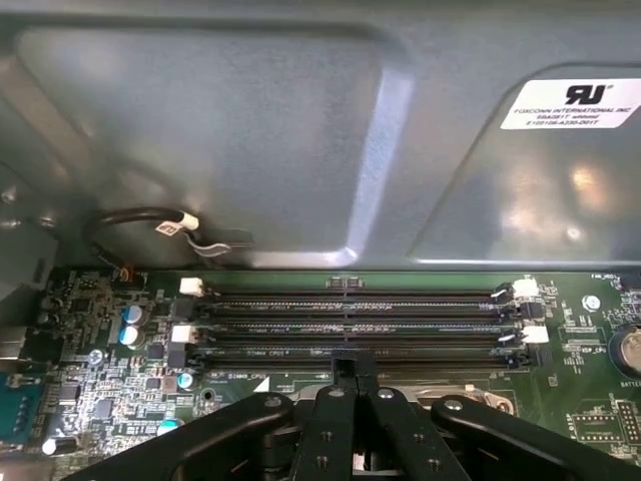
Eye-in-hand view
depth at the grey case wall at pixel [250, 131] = 10.5 centimeters
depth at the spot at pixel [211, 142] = 11.0 centimeters
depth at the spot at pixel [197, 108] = 9.7 centimeters
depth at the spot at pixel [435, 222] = 14.8 centimeters
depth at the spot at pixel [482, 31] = 7.3 centimeters
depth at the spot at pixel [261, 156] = 11.6 centimeters
